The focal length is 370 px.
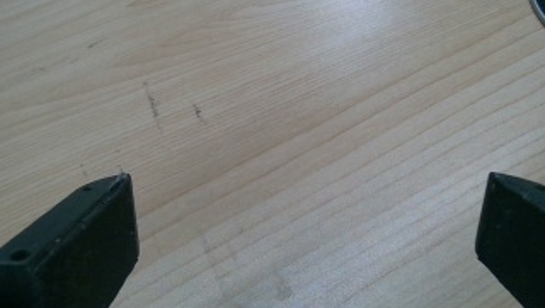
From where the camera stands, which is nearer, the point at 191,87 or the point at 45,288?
the point at 45,288

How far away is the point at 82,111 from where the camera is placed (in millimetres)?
208

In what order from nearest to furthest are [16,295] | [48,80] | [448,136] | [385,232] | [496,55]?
1. [16,295]
2. [385,232]
3. [448,136]
4. [496,55]
5. [48,80]

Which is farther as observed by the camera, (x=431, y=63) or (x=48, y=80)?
(x=48, y=80)

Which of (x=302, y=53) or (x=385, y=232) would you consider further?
(x=302, y=53)

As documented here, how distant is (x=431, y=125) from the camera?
17.3 cm

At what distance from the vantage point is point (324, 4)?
0.232 m

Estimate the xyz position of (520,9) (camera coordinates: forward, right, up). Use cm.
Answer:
(20.8, 13.7, 8.0)

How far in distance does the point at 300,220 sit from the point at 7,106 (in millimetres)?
190

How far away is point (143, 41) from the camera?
235mm

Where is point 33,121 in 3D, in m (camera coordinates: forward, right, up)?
(0.208, -0.137, 0.018)

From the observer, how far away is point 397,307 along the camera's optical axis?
13.2 cm

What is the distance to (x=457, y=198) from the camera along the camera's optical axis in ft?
0.498

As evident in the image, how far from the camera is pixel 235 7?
24.2 centimetres

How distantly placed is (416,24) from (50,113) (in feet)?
0.703

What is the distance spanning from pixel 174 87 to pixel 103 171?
0.060 meters

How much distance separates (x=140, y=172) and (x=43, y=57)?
127 millimetres

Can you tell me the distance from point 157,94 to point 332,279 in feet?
0.451

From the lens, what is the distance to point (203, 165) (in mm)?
177

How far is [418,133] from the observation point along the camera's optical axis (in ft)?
0.563

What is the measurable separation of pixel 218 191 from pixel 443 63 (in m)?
0.132

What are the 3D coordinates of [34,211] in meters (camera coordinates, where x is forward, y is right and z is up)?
(0.174, -0.115, -0.028)

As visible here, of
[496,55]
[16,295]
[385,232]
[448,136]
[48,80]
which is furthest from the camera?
[48,80]
